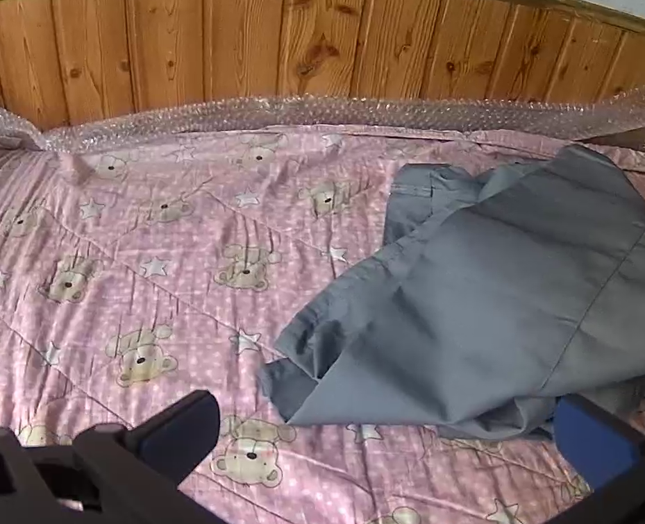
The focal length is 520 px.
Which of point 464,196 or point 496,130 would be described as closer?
point 464,196

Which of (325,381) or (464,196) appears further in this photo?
(464,196)

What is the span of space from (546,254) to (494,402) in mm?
118

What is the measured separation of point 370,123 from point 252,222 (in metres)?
0.216

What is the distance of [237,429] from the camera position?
367 millimetres

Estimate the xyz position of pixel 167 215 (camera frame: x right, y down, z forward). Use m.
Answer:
(-0.162, -0.049, 0.525)

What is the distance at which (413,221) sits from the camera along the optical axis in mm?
515

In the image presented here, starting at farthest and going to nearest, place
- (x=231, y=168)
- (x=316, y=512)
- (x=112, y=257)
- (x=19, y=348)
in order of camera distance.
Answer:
(x=231, y=168) → (x=112, y=257) → (x=19, y=348) → (x=316, y=512)

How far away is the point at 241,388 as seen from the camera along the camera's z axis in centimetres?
39.4

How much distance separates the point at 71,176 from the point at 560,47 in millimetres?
633

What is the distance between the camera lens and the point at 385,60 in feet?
1.964

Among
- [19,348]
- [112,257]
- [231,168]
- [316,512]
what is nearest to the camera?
[316,512]

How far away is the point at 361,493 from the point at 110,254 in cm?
32.6

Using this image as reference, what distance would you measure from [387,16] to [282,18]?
0.402 ft

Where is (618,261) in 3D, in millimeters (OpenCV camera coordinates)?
(216, -2, 337)

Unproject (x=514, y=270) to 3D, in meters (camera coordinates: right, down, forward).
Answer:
(0.136, 0.005, 0.352)

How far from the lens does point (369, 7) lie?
1.800 ft

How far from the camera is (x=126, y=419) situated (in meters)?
0.367

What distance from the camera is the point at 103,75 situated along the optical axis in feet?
1.842

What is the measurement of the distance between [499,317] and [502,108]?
407 mm

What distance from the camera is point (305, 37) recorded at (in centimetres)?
56.8

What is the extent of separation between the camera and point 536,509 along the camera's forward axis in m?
0.324

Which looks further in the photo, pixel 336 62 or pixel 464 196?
pixel 336 62
